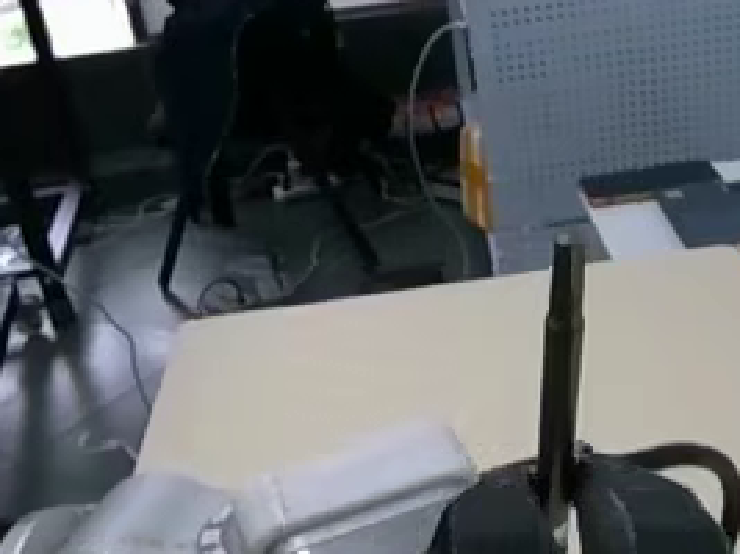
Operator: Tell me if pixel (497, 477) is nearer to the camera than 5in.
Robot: Yes
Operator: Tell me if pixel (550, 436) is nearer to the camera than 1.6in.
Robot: No
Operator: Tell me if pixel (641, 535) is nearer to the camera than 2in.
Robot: No
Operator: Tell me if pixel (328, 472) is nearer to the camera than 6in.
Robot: No
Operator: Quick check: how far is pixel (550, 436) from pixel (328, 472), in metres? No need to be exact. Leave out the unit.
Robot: 0.13
